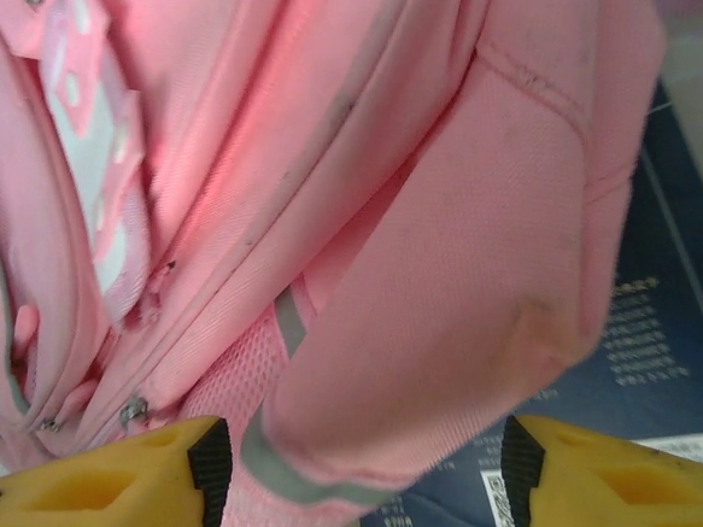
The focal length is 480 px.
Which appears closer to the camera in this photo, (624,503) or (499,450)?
(624,503)

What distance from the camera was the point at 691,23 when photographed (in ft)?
0.367

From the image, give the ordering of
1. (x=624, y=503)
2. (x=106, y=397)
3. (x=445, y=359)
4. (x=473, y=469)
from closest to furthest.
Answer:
(x=624, y=503) → (x=445, y=359) → (x=473, y=469) → (x=106, y=397)

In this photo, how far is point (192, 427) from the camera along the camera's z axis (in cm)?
8.4

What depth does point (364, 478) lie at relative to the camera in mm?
106

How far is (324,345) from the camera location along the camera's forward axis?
0.101 meters

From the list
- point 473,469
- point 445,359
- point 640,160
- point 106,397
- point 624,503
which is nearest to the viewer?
point 624,503

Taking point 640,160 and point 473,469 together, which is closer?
point 640,160

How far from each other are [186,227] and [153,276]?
0.025 m

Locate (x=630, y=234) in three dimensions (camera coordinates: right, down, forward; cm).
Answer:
(7.3, -0.8, 12.1)

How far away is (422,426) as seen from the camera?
0.102 meters

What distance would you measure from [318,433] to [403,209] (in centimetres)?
5.0

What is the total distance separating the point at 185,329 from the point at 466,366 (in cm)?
9.2

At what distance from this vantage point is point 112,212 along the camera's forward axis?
0.146 m

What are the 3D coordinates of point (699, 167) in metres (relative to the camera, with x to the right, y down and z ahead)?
(0.086, -0.024, 0.113)

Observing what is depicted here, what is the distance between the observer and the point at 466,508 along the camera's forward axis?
14.5cm

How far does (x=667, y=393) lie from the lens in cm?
11.5

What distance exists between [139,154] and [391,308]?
0.295 ft

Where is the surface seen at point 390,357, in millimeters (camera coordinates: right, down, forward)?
(8, 19, 98)

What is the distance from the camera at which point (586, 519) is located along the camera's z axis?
60 mm

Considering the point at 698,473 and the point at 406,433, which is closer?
the point at 698,473

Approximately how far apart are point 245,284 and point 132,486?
70 millimetres

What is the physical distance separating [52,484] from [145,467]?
0.012 metres
